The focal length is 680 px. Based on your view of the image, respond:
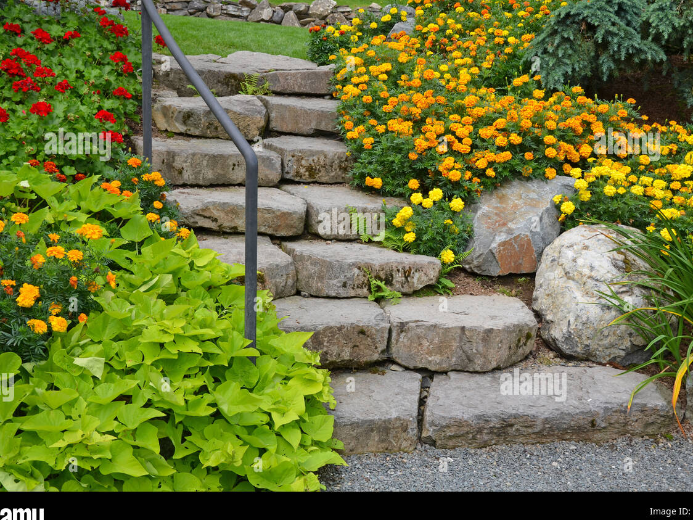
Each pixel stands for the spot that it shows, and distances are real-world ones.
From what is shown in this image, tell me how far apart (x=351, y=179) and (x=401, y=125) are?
1.63ft

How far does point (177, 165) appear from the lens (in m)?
4.28

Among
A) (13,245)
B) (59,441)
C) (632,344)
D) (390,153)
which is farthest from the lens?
(390,153)

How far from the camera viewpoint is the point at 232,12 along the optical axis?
10720 mm

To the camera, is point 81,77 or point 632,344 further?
point 81,77

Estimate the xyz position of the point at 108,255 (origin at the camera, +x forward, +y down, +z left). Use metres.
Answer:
(2.98, -0.02, 1.04)

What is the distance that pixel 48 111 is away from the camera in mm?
3907

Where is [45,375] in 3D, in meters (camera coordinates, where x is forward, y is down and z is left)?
(2.48, 0.42, 1.10)

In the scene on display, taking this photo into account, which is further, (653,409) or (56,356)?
(653,409)

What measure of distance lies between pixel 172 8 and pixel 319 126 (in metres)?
6.88

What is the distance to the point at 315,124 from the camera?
513cm

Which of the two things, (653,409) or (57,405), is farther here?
(653,409)

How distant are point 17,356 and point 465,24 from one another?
521cm

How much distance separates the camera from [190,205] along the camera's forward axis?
155 inches

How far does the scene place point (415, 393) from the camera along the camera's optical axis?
128 inches

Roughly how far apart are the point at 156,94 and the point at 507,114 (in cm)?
264

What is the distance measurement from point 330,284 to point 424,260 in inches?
21.3

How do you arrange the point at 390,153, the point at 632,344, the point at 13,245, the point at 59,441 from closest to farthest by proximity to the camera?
the point at 59,441, the point at 13,245, the point at 632,344, the point at 390,153

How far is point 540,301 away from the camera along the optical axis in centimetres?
373

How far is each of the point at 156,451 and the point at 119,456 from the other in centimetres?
12

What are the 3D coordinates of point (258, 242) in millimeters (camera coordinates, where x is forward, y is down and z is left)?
(3890, -99, 503)

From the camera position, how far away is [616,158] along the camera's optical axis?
14.8 feet

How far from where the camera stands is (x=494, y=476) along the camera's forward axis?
2.96m
